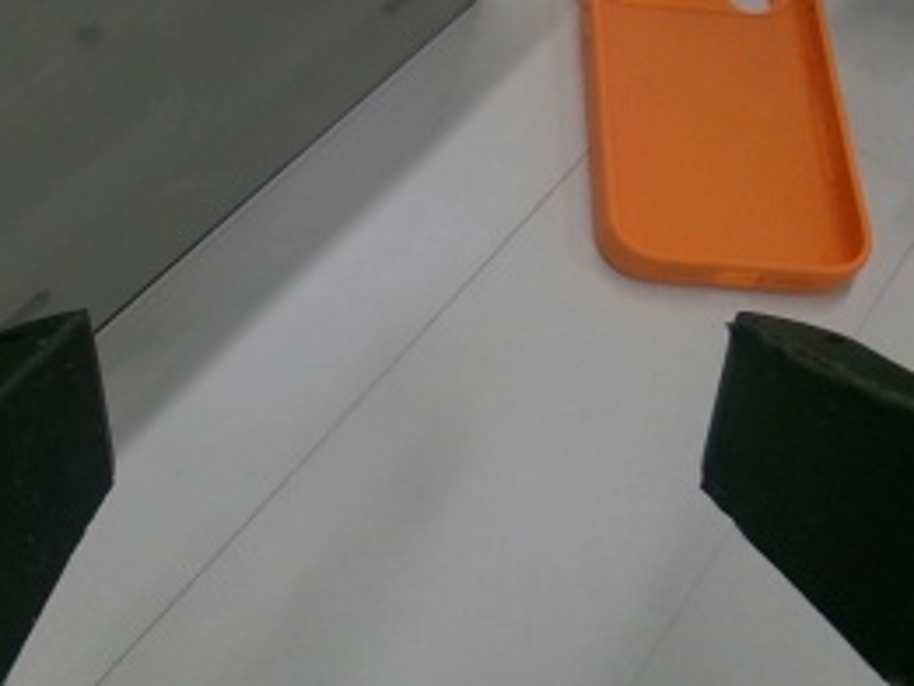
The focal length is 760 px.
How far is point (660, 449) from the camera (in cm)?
19.4
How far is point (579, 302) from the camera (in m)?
0.209
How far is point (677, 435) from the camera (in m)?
0.195
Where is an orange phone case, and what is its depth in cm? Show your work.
Position in the image: (730, 208)
Edges: (591, 152), (850, 136)
Span in the image = sqrt((850 - 591)^2 + (152 - 136)^2) = 259 px
Real span ≈ 8.0 cm
Depth = focal length * real span / span in the image = 760 * 8.0 / 259 = 23.5 cm
